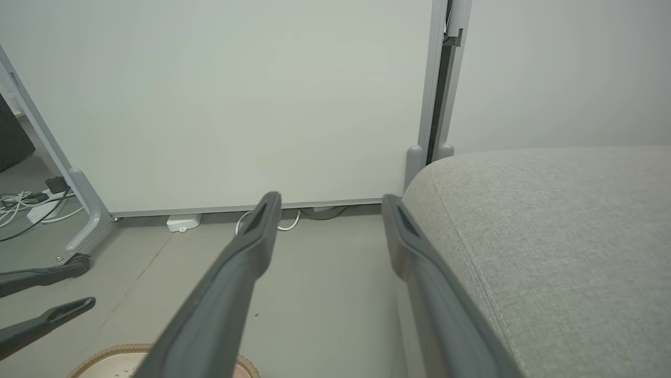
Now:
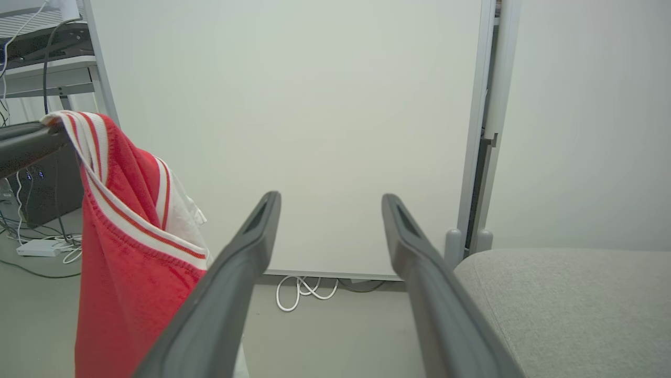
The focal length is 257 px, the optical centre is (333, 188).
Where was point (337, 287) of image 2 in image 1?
[300, 218]
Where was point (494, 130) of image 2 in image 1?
[458, 25]
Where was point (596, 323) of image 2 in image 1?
[562, 215]
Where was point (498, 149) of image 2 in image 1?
[463, 48]
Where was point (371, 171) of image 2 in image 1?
[321, 83]
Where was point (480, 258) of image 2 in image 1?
[438, 165]
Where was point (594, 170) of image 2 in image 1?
[562, 70]
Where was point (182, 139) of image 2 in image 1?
[84, 60]
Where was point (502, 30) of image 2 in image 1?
out of view
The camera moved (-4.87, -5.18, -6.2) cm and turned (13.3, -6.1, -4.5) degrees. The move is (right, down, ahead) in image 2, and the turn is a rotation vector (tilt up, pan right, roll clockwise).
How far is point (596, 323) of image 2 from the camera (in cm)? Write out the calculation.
In image 1: (562, 215)
Lens distortion: too large to triangulate
Depth ≈ 26.2 cm
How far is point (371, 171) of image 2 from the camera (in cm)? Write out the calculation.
In image 1: (321, 83)
Lens distortion: small
Without the rotation = (321, 83) rotated by (-13.3, 6.1, 4.5) degrees = (354, 148)
Shift in y = 148 - 171 = -23 px
Pixels from centre = 148 - 188 = -40 px
Depth = (focal length * move down - pixels from centre * move ahead) / shift = (257 * (-5.18) - (-40) * (-6.2)) / (-23) = (-1331.26 - 248) / (-23) = -1579.26 / (-23) = 68.7 cm
